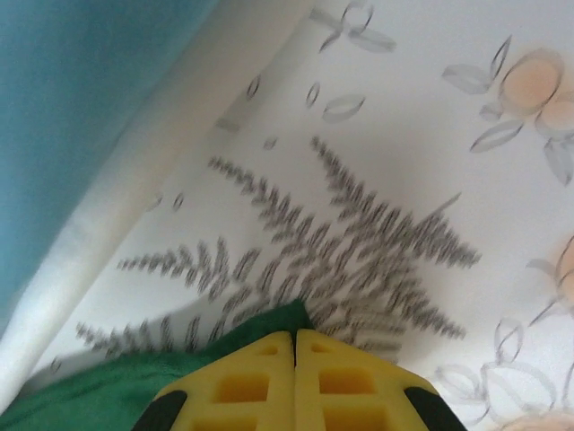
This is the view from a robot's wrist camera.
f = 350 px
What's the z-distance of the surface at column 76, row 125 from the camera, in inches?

2.4 in

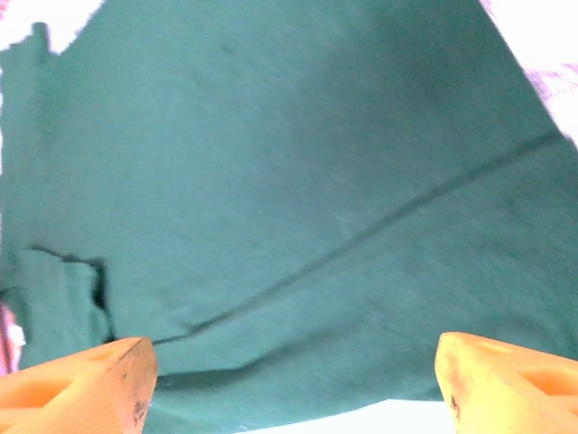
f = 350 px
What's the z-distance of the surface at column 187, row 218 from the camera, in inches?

10.8 in

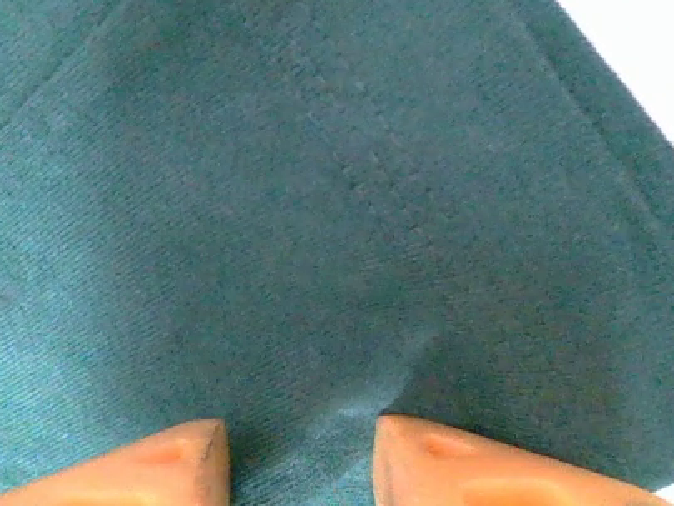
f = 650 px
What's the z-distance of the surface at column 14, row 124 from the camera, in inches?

3.3 in

